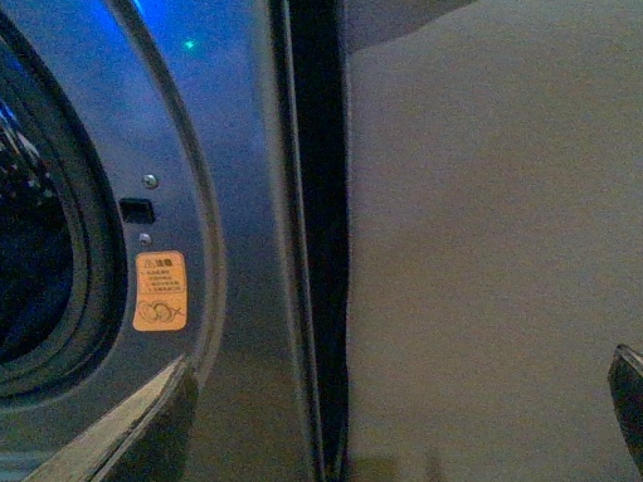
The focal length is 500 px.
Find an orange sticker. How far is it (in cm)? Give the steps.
Position in the image: (159, 291)
Endpoints: (136, 291), (188, 291)
Size in the image = 188 - 136 = 52 px
Physical size ≈ 3.1 cm
Depth = focal length × physical size / size in the image = 500 × 3.1 / 52 = 29.8 cm
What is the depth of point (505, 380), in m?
0.314
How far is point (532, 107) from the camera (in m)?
0.228
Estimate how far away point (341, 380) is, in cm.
34.1
